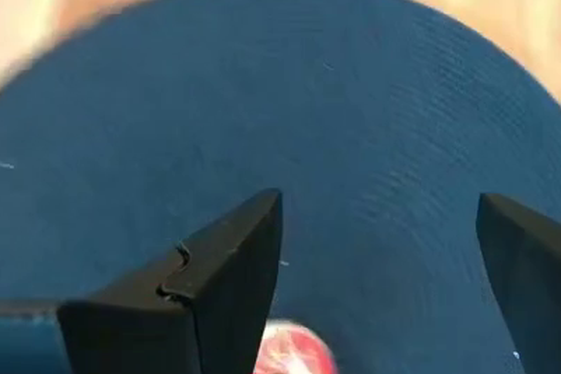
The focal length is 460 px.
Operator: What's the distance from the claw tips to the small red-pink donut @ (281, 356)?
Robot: The gap is 11.0 cm.
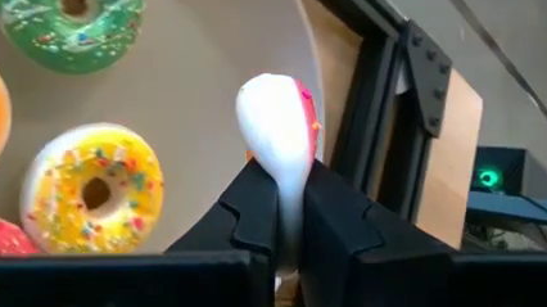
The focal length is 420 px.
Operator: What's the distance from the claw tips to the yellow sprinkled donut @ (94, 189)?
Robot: The gap is 8.3 cm.
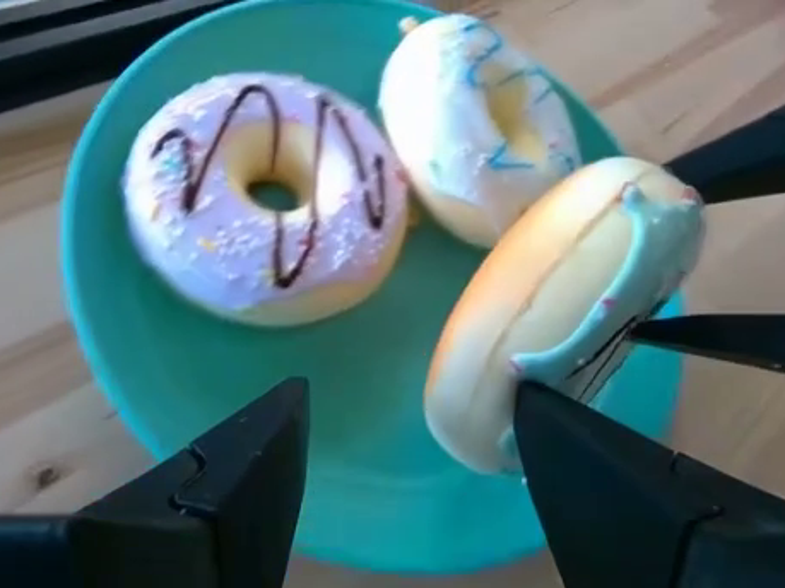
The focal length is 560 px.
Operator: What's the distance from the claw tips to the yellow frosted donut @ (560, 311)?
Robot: The gap is 3.2 cm.
